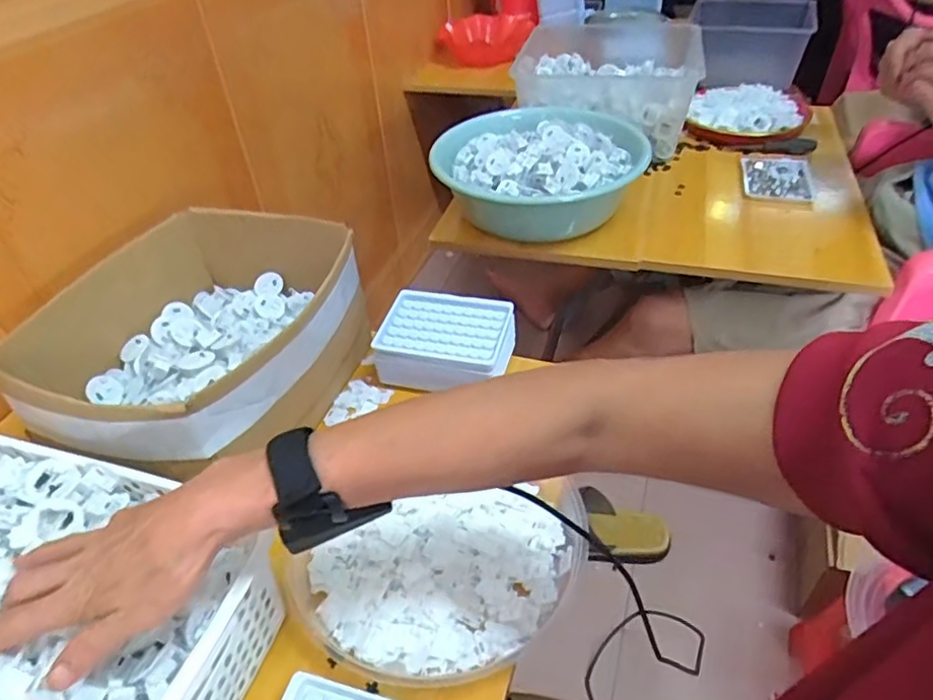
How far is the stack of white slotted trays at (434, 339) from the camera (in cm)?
66.2
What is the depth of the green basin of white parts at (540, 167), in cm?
88.4
